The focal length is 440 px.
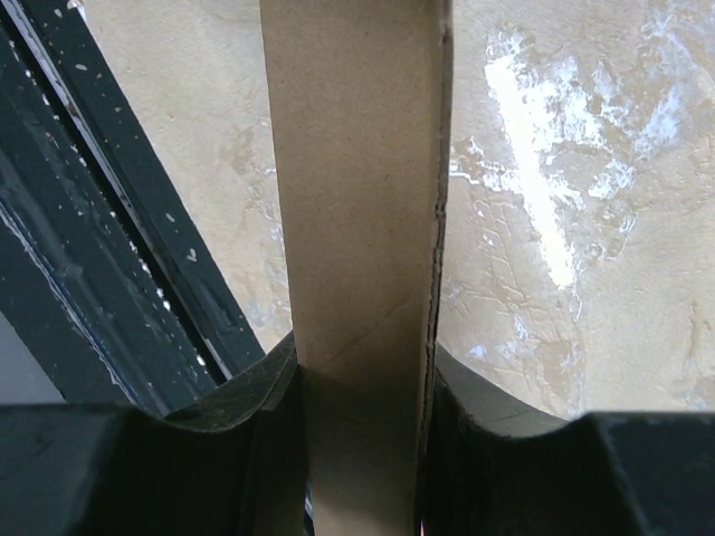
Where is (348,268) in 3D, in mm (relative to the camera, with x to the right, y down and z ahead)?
(-4, -1, 91)

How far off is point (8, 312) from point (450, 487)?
1.047 ft

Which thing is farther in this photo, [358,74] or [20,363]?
[20,363]

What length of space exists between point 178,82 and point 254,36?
47 millimetres

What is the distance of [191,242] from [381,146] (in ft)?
0.691

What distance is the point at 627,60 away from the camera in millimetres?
192

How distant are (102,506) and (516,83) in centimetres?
21.7

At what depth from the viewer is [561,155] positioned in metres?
0.209

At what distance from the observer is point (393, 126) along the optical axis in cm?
7.8

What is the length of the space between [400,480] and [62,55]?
26.5cm

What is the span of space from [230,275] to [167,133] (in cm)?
8.4

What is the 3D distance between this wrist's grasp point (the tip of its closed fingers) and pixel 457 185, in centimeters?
10.6

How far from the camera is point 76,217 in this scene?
25.4 cm

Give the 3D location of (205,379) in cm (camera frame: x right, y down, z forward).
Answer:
(-10.5, 6.8, 28.4)

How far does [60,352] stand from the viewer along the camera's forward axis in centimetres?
28.6

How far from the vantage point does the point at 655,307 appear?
229 millimetres

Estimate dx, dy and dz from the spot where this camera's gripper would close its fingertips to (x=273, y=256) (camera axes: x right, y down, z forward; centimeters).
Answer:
(-5.2, -2.8, 10.0)

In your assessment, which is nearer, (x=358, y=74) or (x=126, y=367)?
(x=358, y=74)

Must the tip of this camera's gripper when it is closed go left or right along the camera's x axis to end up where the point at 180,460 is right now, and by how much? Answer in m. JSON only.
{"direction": "left", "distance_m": 0.019}

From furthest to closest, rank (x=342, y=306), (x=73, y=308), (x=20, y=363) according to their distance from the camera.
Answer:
(x=20, y=363) → (x=73, y=308) → (x=342, y=306)

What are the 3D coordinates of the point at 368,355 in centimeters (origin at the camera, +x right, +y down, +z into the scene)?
(0.0, 1.8, 9.8)

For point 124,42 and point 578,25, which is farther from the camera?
point 124,42

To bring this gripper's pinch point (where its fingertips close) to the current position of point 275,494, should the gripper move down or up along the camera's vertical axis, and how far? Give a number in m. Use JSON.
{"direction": "down", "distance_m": 0.023}

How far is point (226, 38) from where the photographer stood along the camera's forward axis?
21.2 cm

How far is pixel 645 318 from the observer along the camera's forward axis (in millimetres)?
232

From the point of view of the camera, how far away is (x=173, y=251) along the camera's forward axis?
10.35 inches

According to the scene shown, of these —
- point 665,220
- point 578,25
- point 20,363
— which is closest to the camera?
point 578,25
